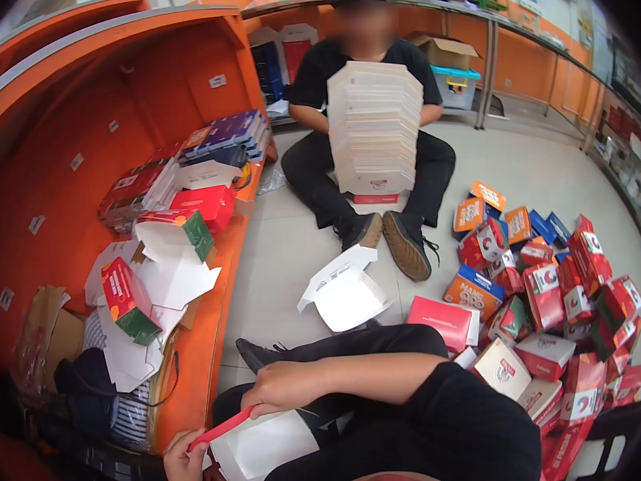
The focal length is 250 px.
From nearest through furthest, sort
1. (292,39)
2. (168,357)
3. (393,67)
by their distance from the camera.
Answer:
(168,357)
(393,67)
(292,39)

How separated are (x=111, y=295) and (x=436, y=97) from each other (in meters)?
1.172

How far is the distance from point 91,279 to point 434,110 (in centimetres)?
147.6

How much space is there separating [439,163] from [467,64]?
2.862 feet

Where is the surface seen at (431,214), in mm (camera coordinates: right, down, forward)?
(419, -98, 863)

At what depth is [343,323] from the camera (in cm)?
66.0

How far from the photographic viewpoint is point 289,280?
0.836 m

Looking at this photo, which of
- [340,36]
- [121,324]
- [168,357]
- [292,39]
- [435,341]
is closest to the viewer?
[121,324]

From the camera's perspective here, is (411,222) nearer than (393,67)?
No

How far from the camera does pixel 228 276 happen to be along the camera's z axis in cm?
62.9

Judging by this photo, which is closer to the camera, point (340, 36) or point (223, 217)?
point (223, 217)

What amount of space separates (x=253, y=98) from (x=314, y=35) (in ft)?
2.961

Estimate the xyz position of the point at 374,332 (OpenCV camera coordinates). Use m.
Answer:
(0.116, 0.193, 0.490)

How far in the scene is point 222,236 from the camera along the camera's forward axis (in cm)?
72.1

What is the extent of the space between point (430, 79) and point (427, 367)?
942 mm

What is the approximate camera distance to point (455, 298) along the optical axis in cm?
66.2

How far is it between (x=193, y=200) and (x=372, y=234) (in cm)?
56.3

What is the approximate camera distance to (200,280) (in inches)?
19.44

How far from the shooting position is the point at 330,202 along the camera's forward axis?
907mm

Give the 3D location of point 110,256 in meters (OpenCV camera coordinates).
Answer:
(-0.787, 0.054, 0.679)

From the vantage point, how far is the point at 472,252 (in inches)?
27.69

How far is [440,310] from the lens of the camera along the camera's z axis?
57.0cm

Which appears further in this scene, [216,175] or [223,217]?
[216,175]
